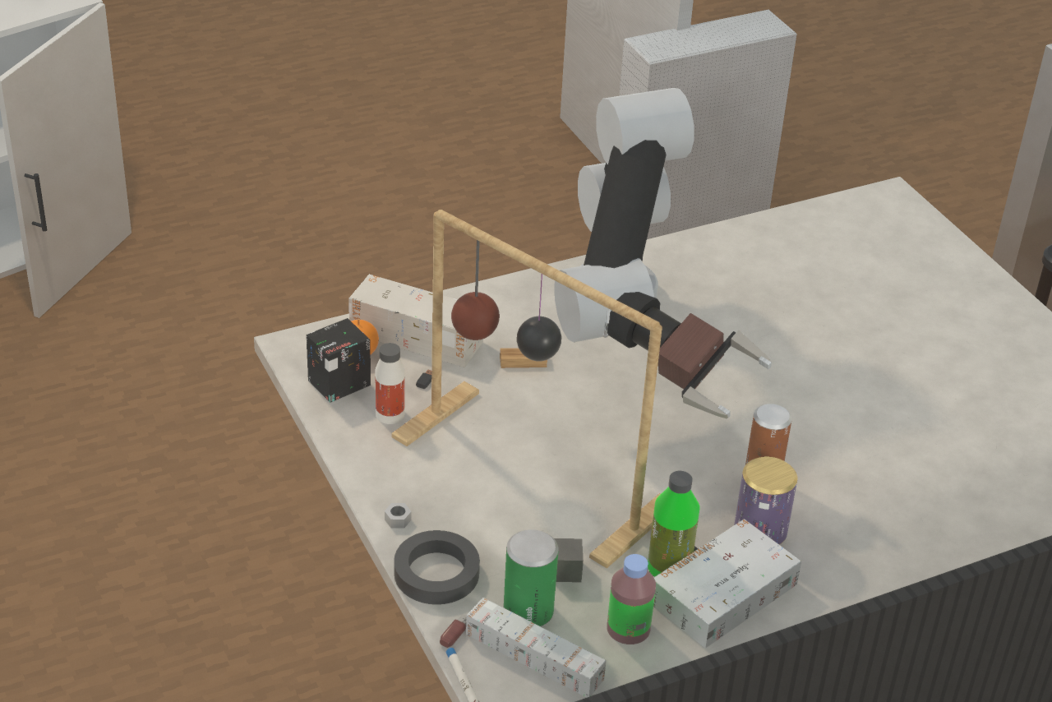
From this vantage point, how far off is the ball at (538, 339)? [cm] 237 centimeters
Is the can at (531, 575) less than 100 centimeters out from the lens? no
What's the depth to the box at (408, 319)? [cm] 272 centimeters
